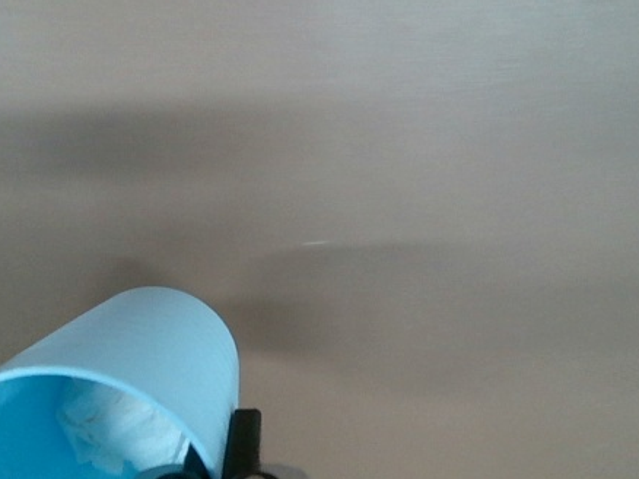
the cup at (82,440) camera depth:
19.8 cm
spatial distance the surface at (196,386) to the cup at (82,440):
8.2 cm
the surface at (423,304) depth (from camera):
26.0 cm
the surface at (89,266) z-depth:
25.1 cm
